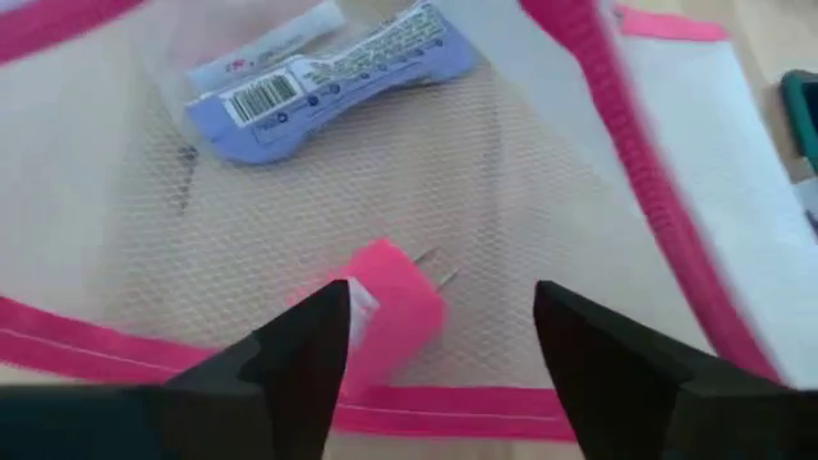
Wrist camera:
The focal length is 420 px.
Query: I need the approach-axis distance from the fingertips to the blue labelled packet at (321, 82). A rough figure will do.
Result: 9 centimetres
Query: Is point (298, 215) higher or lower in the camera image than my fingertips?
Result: higher
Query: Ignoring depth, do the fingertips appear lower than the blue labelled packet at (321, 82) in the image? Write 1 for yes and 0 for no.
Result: 1
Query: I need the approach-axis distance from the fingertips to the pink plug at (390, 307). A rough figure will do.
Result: 4 centimetres
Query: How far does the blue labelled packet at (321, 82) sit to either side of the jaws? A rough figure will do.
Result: 5 centimetres left
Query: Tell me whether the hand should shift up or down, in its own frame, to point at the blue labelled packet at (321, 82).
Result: up
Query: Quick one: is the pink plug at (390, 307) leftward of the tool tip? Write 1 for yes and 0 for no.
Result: 1
